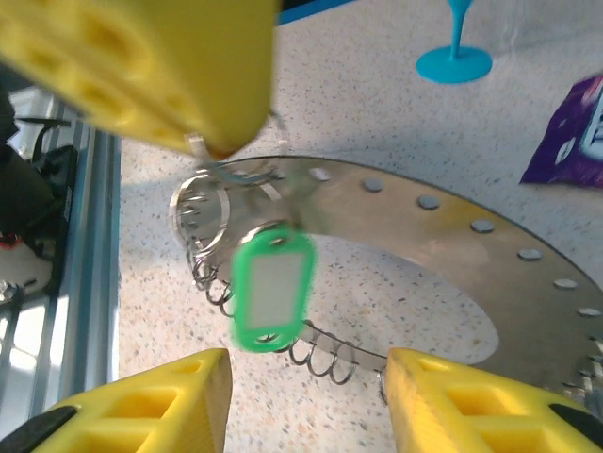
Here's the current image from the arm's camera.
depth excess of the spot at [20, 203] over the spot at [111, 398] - 239 mm
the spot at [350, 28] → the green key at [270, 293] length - 478 mm
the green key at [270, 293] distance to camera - 99 mm
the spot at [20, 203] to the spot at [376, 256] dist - 295 mm
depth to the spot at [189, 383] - 72 mm
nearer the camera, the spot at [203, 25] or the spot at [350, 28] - the spot at [203, 25]
